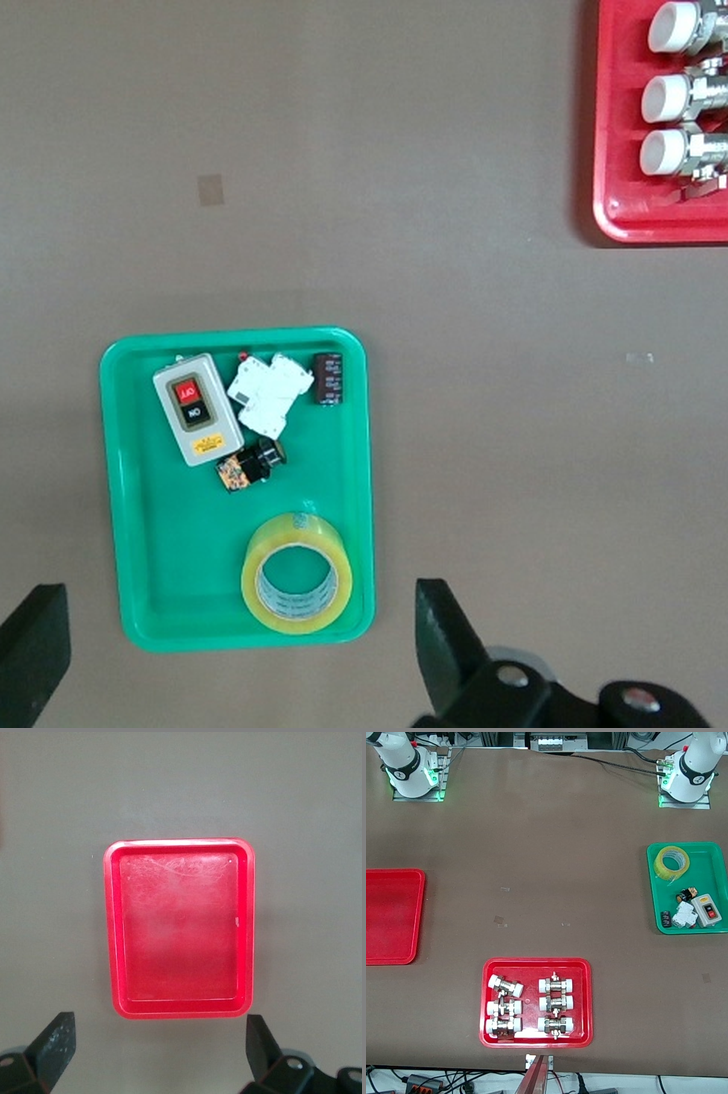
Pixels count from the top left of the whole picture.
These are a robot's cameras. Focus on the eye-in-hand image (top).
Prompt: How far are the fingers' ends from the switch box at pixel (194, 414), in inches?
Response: Approximately 16.0 inches.

